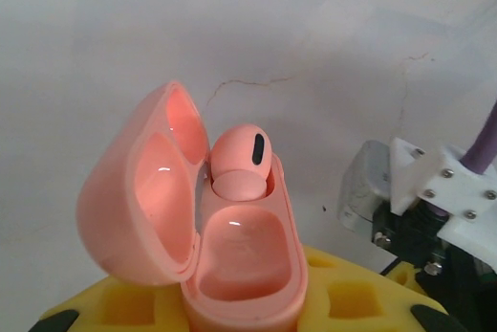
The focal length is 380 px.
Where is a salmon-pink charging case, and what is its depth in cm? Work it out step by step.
Position in the image: (241, 272)
Edge pixels: (104, 154), (302, 303)
Span in the image = √((302 - 104)² + (303 - 154)²) = 248 px
Real span ≈ 4.1 cm
Depth = focal length × real span / span in the image = 380 × 4.1 / 248 = 6.3 cm
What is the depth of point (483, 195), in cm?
11.6
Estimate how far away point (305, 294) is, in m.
0.063
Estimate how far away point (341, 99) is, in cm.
32.5
